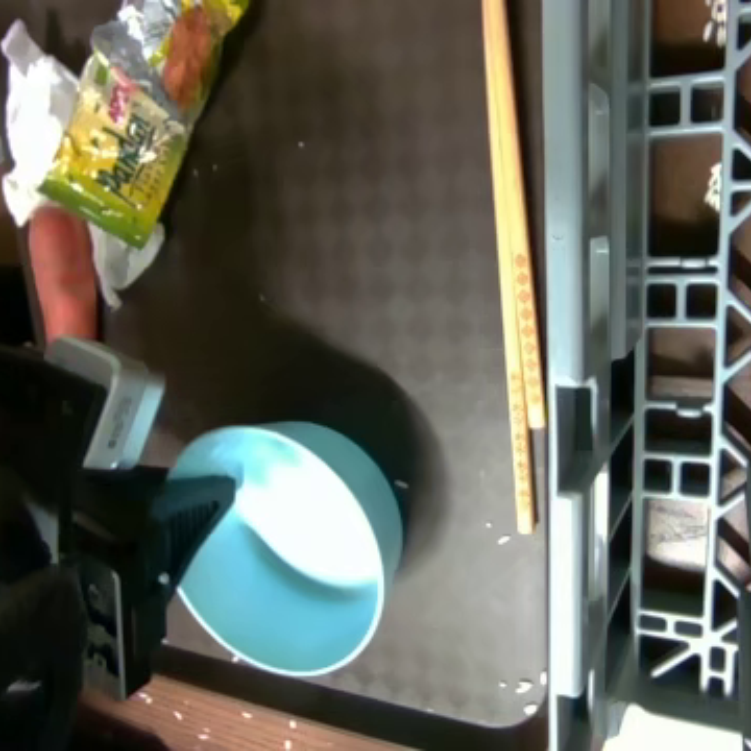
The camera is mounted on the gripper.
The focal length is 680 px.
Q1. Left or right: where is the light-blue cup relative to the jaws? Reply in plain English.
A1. My answer: left.

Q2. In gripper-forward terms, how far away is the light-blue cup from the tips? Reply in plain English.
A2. Approximately 200 mm.

